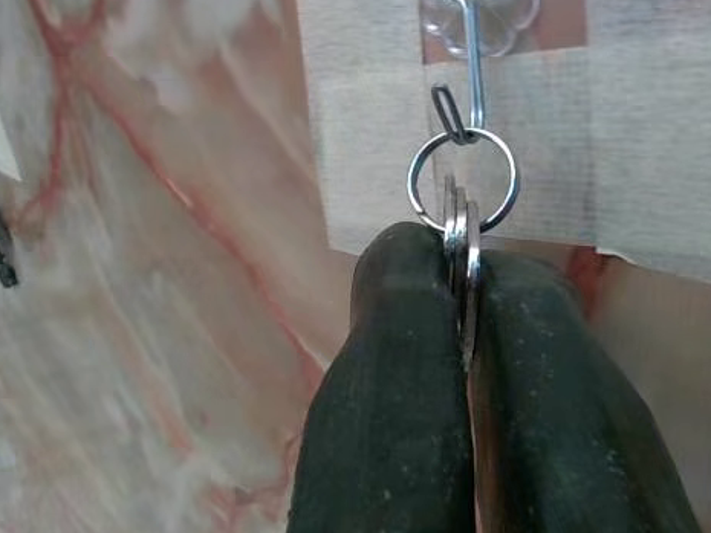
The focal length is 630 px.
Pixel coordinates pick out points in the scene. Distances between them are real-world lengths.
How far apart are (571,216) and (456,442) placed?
0.191 ft

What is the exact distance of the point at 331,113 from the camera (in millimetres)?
135

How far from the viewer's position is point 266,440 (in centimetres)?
21.6

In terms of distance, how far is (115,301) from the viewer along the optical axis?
262 millimetres

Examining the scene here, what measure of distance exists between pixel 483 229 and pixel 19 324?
0.34m

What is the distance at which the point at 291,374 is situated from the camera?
19.0cm

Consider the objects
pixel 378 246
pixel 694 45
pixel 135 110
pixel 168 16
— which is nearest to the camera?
pixel 694 45

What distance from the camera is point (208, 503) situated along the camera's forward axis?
273 millimetres

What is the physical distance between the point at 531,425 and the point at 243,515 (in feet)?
0.71

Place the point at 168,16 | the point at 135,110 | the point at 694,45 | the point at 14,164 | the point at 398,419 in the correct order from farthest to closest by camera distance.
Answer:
the point at 14,164 → the point at 135,110 → the point at 168,16 → the point at 694,45 → the point at 398,419

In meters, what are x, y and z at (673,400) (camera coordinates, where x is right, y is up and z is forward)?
(0.055, -0.023, 0.105)

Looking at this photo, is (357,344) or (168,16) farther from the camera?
(168,16)

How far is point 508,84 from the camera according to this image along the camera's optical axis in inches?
4.06

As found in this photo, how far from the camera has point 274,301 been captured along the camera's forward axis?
18.1 centimetres

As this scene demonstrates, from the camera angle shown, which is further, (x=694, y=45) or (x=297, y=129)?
(x=297, y=129)

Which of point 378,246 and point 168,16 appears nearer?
point 378,246

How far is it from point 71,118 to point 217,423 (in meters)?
0.12

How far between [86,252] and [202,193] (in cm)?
10.3

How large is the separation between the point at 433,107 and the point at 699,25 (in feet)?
0.16

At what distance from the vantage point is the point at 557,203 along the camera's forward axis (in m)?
0.10

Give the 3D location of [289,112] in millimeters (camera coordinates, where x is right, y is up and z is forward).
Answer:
(-15, 36, 145)

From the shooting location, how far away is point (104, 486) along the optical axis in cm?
37.5

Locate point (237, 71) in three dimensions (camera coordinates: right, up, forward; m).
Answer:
(-0.029, 0.048, 0.153)
